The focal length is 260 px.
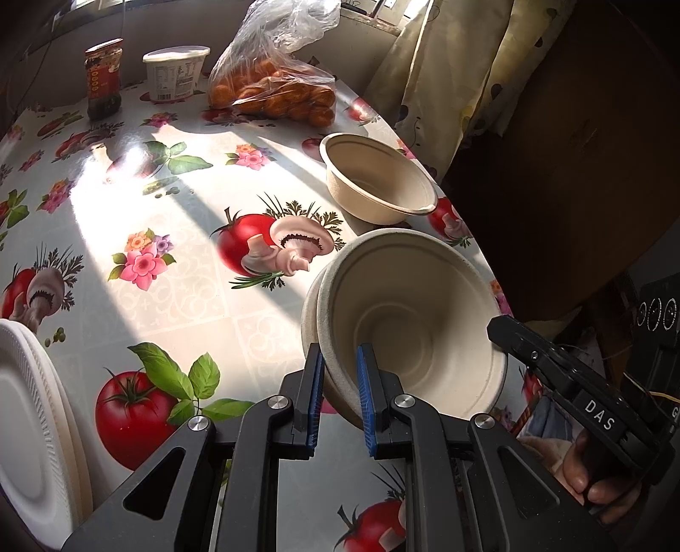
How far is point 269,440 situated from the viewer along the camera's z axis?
2.51 inches

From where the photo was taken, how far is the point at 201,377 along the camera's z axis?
0.467 ft

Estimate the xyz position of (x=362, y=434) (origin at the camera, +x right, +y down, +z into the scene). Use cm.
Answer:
(1.7, 10.3, 15.9)

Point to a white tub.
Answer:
[175, 72]

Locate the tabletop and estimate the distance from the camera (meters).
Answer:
(177, 178), 0.211 meters

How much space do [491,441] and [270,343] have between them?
147 millimetres

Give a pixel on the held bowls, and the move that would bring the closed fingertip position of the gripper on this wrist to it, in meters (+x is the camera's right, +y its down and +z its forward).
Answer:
(403, 323), offset (0.048, -0.006, 0.055)

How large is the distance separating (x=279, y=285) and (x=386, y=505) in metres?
0.19

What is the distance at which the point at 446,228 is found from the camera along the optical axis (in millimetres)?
315

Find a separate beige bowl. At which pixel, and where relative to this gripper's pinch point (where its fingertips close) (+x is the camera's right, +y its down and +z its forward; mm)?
(378, 178), offset (49, -162, 162)

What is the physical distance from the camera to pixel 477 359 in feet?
0.51

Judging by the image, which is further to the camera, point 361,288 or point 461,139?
point 461,139

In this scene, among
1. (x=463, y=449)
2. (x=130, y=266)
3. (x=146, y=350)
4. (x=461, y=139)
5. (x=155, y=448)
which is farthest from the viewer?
(x=461, y=139)

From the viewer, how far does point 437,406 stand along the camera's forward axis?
14.7 centimetres

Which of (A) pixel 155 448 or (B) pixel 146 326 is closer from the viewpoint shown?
(A) pixel 155 448

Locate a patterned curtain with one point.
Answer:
(458,63)

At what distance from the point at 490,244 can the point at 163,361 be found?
3.433 feet

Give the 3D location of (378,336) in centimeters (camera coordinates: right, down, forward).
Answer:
(2.8, 3.6, 17.7)

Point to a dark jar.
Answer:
[103, 78]

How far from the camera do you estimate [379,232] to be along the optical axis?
0.16m

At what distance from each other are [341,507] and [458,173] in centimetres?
107.3

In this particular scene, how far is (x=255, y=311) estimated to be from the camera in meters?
0.18

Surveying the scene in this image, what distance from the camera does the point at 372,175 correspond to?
0.953 feet
